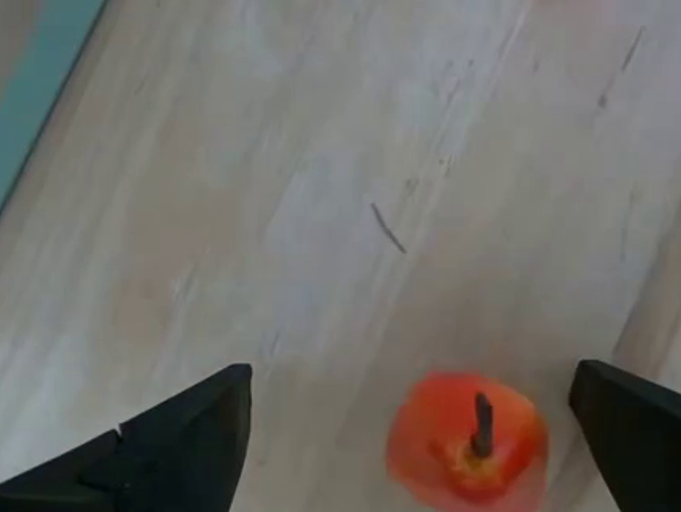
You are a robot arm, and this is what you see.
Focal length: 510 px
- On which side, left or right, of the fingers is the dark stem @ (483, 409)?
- Confirmed: right.
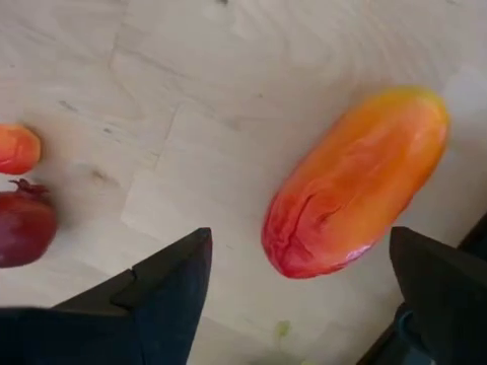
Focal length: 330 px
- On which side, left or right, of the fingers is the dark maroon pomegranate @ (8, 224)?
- Confirmed: left.
